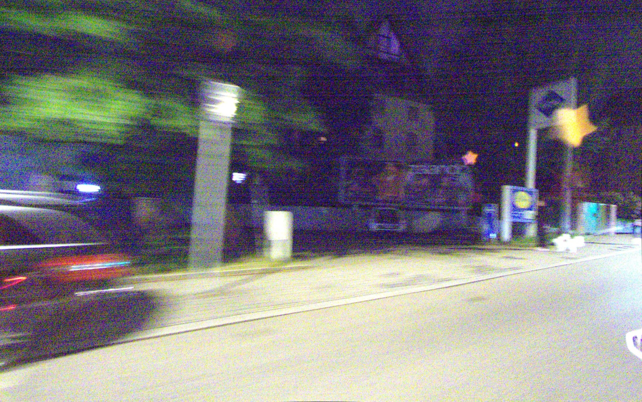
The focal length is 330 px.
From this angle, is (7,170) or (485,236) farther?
(7,170)

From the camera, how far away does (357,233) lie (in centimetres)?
1684

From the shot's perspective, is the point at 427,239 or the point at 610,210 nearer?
the point at 427,239

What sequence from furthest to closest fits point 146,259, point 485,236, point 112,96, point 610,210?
point 610,210
point 485,236
point 146,259
point 112,96

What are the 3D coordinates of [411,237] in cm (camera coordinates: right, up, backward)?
(413, -154, -1545)

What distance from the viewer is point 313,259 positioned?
8294 millimetres

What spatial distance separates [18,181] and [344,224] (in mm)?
16614

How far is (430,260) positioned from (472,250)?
2.63 m

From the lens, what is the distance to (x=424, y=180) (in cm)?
1990

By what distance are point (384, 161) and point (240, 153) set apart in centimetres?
1377

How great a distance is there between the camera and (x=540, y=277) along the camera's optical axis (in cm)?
687

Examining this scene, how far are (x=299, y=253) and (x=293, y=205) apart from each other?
1141 cm

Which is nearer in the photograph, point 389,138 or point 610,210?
point 610,210

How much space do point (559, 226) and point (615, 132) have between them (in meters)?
28.0

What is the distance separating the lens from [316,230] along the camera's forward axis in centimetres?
1858

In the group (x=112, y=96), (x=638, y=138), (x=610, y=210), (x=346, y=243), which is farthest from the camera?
(x=638, y=138)

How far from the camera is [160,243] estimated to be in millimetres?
6937

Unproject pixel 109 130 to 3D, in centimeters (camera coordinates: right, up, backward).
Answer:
(-305, 100, -469)

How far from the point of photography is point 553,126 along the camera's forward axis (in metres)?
15.9

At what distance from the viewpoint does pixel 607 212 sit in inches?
661

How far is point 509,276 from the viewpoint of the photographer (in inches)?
270

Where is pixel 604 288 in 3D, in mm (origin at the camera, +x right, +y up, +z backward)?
(5207, -1511, -6107)

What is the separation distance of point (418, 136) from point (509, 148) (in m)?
13.1
